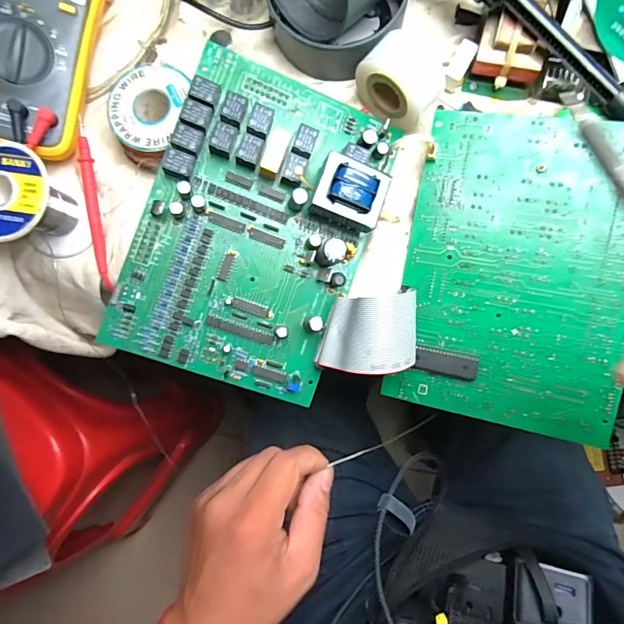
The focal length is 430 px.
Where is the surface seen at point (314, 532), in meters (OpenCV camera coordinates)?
(0.002, 0.142, 0.280)

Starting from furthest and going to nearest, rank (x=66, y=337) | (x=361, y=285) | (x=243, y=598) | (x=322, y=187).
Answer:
1. (x=66, y=337)
2. (x=361, y=285)
3. (x=322, y=187)
4. (x=243, y=598)

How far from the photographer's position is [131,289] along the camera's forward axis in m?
0.310

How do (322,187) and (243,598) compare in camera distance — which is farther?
(322,187)

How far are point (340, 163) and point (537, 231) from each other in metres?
0.146

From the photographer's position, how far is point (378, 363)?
0.933 feet

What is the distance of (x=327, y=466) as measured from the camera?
0.302 m

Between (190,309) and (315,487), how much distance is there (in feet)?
0.500

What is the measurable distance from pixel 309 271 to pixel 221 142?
0.109m

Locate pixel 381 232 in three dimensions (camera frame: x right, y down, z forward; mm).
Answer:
(54, -61, 334)

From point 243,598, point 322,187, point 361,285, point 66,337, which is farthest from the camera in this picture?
point 66,337

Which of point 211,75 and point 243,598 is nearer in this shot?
point 243,598

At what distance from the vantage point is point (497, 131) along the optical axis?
0.997ft

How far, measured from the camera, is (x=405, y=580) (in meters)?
0.349

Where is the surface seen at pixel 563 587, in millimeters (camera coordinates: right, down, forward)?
(179, 195, 302)

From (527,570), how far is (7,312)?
1.460 feet

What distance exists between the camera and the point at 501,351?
1.025ft

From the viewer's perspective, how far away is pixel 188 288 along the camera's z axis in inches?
12.44

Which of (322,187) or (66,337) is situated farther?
(66,337)

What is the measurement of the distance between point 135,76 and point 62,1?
0.070 metres

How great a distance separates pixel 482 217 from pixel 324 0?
0.664 feet

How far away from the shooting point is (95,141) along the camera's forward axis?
0.355 meters

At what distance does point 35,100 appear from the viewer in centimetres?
32.6
